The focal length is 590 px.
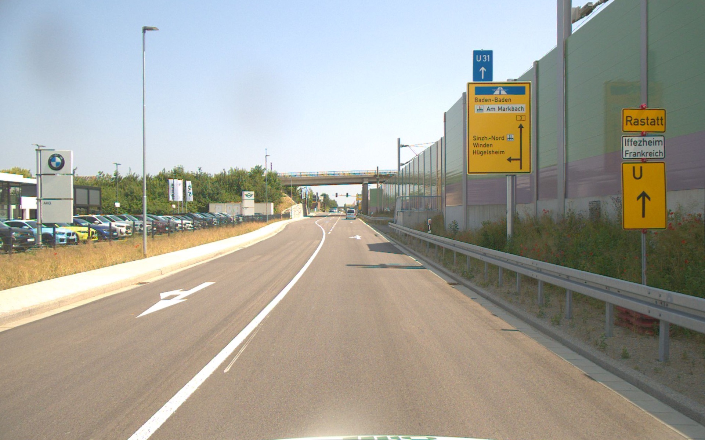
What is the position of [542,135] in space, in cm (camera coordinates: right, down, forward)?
(618, -261, 1989)

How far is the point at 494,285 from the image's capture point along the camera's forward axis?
13.2 m

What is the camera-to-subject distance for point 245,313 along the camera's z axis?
964cm

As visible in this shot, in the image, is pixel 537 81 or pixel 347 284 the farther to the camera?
pixel 537 81

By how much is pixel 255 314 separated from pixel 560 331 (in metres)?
4.62

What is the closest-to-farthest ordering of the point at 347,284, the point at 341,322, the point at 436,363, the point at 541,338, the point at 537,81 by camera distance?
the point at 436,363
the point at 541,338
the point at 341,322
the point at 347,284
the point at 537,81

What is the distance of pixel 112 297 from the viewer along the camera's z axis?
40.3ft

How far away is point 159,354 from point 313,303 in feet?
14.2

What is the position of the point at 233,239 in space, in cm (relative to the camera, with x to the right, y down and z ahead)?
(-713, 128, 3398)

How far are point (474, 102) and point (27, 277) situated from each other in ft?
41.3

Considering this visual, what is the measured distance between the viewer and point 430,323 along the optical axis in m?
8.90

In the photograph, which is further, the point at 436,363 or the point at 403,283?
the point at 403,283

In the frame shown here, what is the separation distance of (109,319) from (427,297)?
18.9 feet

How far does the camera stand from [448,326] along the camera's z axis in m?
8.70

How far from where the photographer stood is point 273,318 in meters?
9.08

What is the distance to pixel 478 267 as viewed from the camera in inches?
620

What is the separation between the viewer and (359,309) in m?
10.1

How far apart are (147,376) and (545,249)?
10360 millimetres

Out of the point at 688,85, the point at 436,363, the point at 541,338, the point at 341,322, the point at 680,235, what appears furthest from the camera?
the point at 688,85

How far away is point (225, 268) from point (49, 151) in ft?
49.8

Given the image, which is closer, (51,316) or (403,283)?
(51,316)

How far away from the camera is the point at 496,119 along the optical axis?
57.4ft

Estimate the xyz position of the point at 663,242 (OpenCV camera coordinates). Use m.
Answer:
(5.18, 0.42, 10.06)
